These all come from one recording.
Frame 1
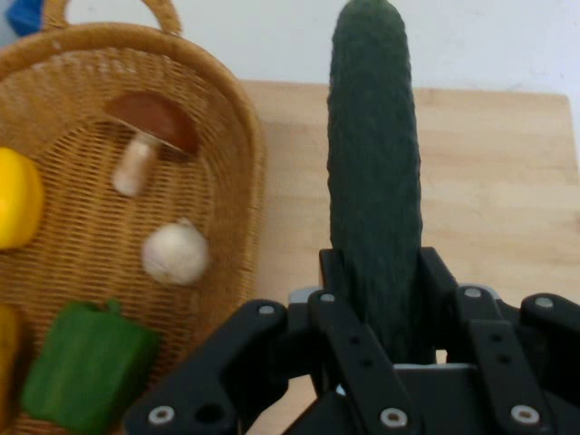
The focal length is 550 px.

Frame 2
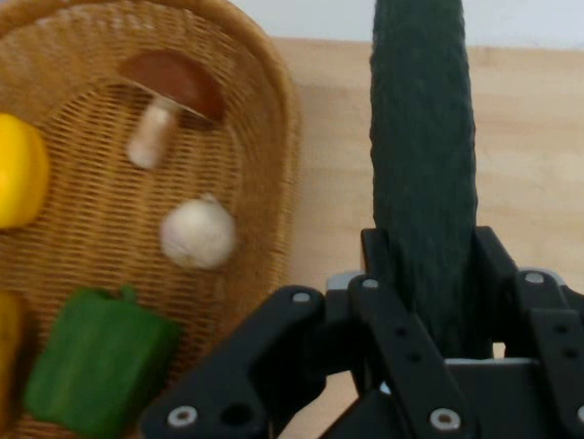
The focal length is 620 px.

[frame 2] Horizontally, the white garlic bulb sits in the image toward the left.
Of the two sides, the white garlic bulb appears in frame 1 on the left.
